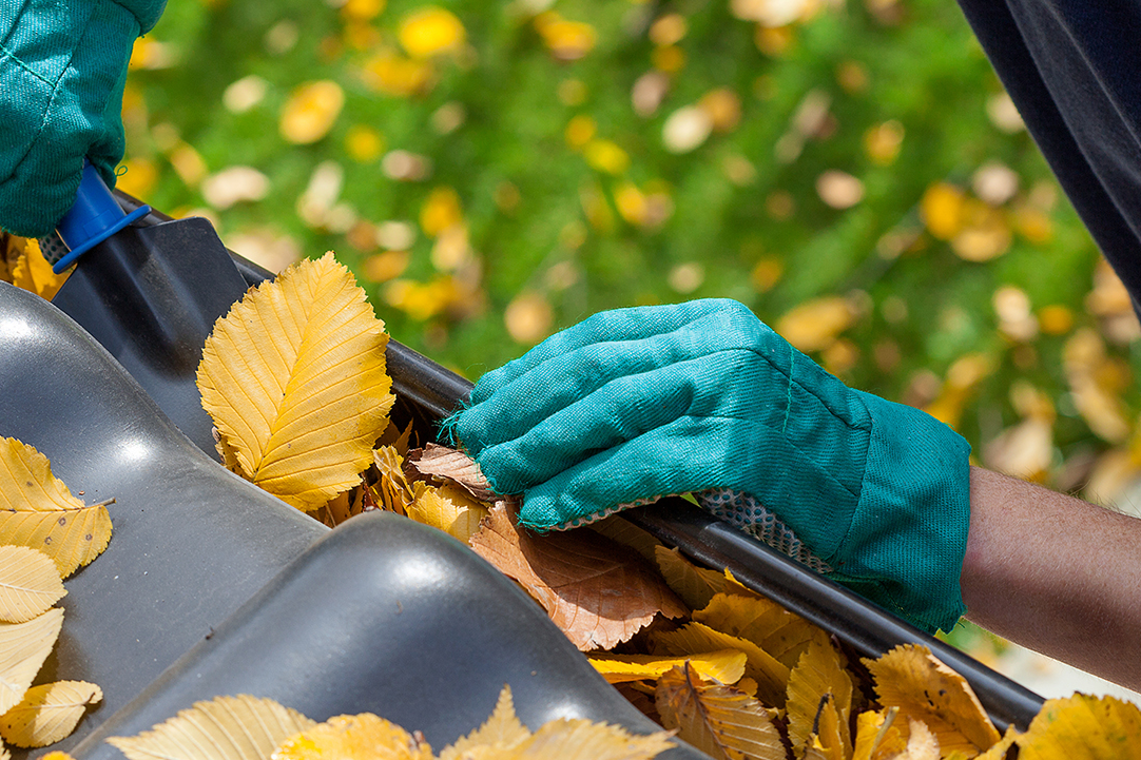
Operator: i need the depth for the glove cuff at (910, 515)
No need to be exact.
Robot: roughly 562 mm
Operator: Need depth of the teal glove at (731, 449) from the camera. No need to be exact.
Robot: roughly 533 mm
